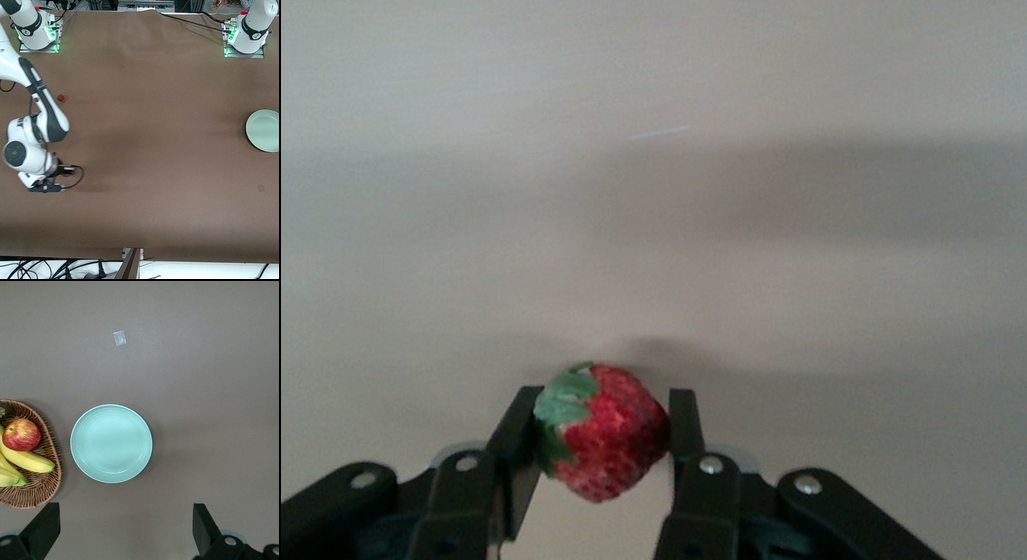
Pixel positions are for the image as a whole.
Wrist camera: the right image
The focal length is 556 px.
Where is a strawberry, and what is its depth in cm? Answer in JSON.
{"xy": [599, 433], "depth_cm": 13.6}
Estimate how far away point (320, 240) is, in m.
0.177
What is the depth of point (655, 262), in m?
0.164
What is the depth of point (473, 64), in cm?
16.0
